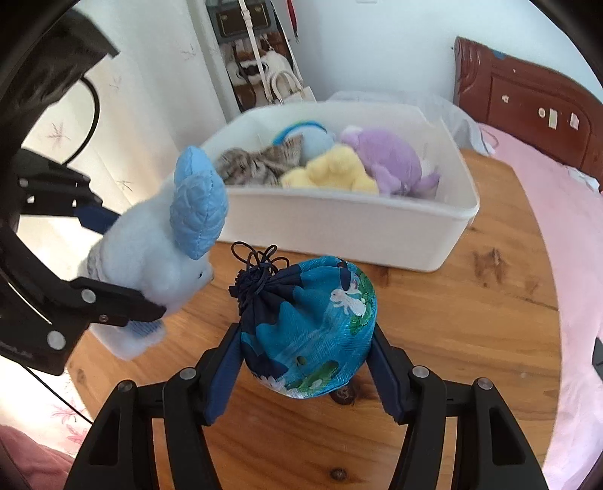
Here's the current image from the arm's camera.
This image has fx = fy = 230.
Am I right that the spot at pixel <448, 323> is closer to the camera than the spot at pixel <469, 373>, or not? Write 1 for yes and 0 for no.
0
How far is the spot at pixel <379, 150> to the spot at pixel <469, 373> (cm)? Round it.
Roughly 23 centimetres.
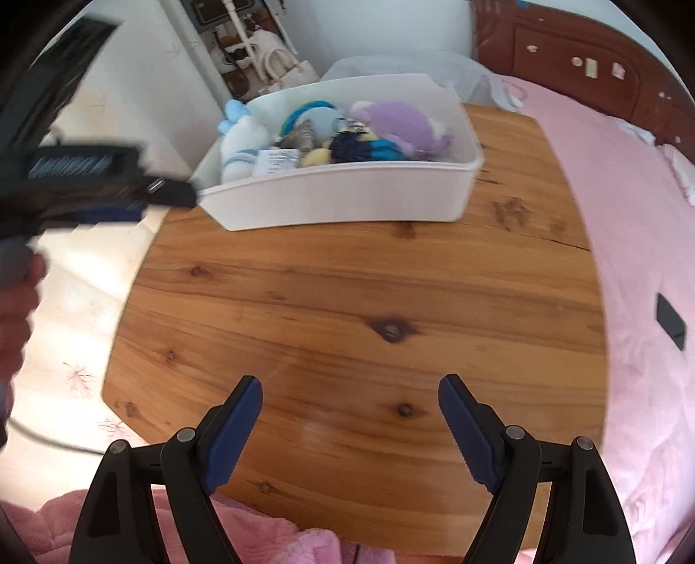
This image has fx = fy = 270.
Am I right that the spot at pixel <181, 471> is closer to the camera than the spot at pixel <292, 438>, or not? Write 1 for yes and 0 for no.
1
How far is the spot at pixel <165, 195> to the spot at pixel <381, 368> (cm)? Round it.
Roughly 19 centimetres.
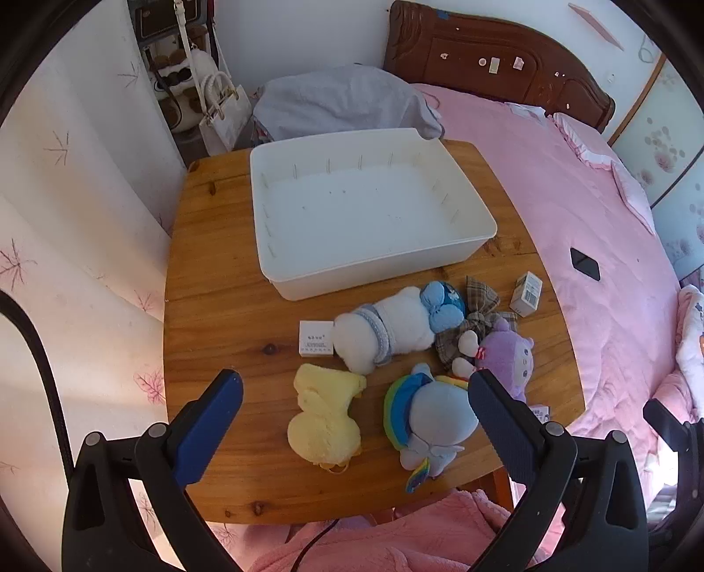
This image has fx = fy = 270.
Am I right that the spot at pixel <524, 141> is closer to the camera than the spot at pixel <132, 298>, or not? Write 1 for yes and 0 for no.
0
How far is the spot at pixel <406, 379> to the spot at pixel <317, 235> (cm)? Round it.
Roughly 25 centimetres.
